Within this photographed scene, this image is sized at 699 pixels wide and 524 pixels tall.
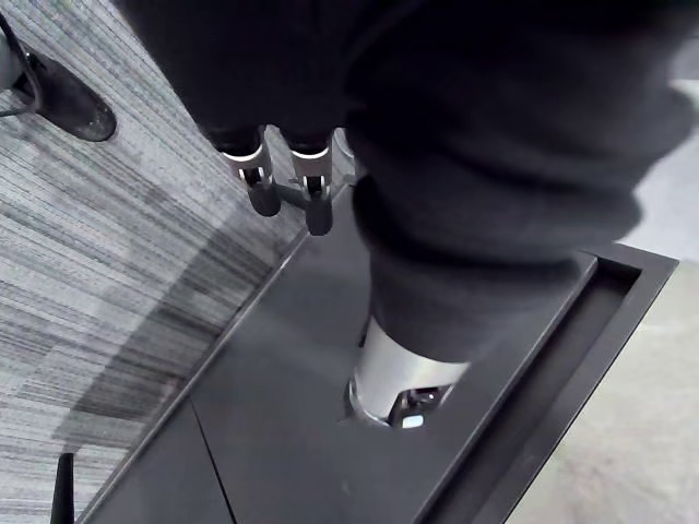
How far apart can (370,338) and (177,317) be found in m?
0.617

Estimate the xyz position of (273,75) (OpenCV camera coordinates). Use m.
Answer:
(-0.017, -0.040, 0.066)

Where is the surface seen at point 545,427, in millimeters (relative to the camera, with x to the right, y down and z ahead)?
(123, 101, 222)

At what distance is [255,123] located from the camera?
0.273 feet

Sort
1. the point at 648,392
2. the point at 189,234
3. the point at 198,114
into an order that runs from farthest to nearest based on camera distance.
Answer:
the point at 189,234
the point at 648,392
the point at 198,114

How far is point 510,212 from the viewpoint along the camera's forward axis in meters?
0.059

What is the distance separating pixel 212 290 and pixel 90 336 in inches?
7.92

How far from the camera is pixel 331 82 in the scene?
0.062 meters

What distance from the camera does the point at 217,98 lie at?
0.076 m

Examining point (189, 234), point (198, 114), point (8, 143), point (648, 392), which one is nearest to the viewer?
point (198, 114)

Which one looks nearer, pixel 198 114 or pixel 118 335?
pixel 198 114

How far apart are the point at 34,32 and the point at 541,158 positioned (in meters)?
0.616

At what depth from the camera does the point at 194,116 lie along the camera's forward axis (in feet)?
0.274

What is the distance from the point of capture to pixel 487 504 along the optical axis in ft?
0.721

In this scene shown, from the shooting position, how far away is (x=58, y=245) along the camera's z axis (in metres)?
0.494

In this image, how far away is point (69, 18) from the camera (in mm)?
409

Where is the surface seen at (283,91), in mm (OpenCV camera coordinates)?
(-16, -39, 70)

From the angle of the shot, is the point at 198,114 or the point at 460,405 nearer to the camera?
the point at 198,114

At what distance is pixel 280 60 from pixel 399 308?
6.1cm

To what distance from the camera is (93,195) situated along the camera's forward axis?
49.7 cm

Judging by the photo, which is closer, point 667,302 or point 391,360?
point 391,360

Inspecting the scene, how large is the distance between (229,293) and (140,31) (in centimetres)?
64.9

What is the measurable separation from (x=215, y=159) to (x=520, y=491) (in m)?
0.596
